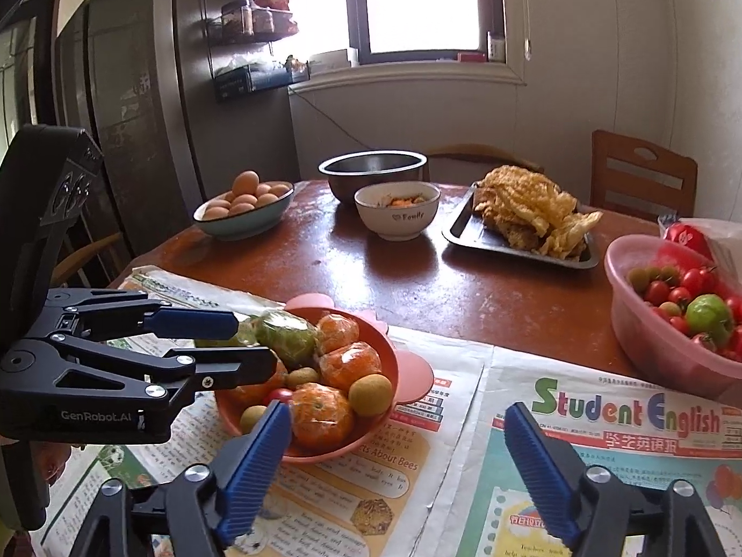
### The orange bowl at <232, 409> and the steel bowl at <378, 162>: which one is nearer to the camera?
the orange bowl

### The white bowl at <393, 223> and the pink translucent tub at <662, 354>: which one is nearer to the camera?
the pink translucent tub

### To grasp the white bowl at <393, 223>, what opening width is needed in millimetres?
~102 millimetres

